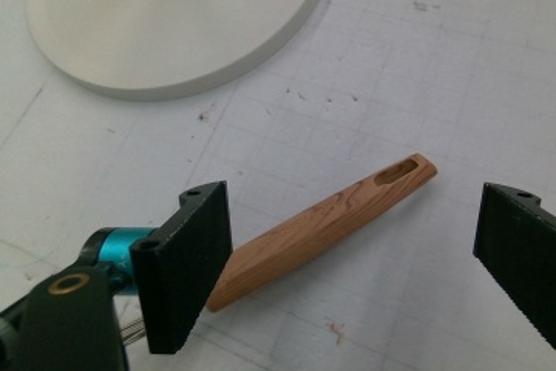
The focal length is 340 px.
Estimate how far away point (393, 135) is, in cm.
17.8
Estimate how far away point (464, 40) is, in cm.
19.1
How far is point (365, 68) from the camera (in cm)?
19.2
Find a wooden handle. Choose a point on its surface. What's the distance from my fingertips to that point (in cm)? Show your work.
Where the fingertips would meet: pixel (350, 207), depth ≈ 11.4 cm
Wooden handle: pixel (303, 235), depth ≈ 14.4 cm
Ahead = object depth - fingertip depth = 14.4 - 11.4 = 3.0 cm
Right of the fingertips ≈ -1.7 cm
Down from the fingertips ≈ 1.4 cm
Total distance = sqrt(ahead^2 + right^2 + down^2) = sqrt(3.0^2 + (-1.7)^2 + 1.4^2) = 3.7 cm
